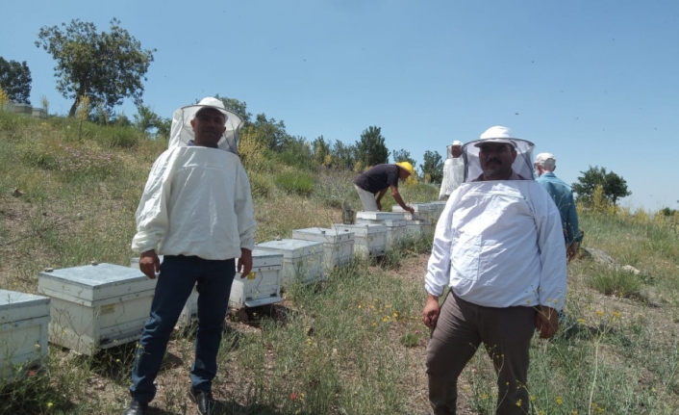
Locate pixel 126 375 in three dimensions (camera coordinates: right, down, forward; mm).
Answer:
(-1312, 1030, 2896)

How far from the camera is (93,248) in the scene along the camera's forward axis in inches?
186

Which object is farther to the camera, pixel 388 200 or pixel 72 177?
pixel 388 200

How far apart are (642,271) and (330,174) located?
28.2 ft

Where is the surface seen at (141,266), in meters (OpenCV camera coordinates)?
(-1.04, 0.31, 2.49)

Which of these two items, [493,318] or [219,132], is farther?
[219,132]

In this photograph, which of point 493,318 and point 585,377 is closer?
point 493,318

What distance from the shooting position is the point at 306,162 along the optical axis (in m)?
16.4

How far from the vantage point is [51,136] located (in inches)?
401

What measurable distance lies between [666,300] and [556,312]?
5231mm

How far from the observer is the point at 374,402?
9.01 ft

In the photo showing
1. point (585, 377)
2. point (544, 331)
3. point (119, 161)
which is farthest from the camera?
point (119, 161)

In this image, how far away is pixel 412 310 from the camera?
4.66 meters

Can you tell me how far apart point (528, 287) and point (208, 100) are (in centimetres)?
202

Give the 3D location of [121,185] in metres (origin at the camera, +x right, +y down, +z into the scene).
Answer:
(-3.82, -0.39, 8.24)

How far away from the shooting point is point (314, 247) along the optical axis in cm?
488

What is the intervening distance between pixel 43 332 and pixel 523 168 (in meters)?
2.74

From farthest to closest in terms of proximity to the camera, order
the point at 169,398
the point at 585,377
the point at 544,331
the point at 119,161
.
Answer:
the point at 119,161
the point at 585,377
the point at 169,398
the point at 544,331

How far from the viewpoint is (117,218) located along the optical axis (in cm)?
657

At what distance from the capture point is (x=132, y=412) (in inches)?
94.2

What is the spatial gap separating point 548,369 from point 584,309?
7.73 ft

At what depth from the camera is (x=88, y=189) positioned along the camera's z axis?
783cm

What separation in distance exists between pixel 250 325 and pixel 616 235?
11.1m
